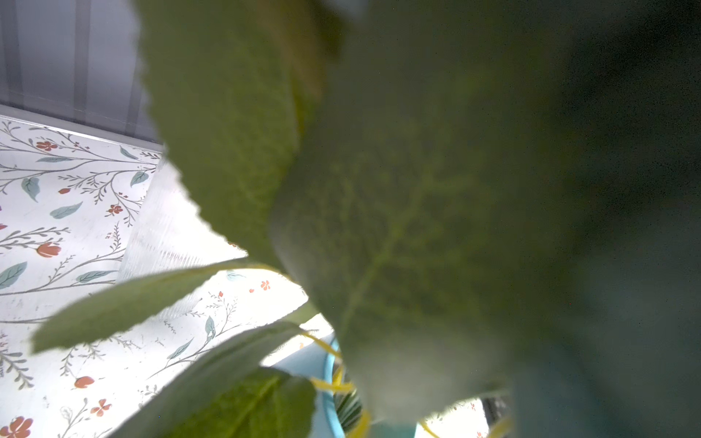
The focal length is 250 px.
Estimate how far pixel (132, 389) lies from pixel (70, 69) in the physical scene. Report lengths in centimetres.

38.5

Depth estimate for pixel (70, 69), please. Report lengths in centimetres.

32.4

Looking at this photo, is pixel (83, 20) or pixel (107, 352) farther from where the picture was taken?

pixel (83, 20)

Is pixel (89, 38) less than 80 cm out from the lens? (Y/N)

Y

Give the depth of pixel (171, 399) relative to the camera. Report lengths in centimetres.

7.1

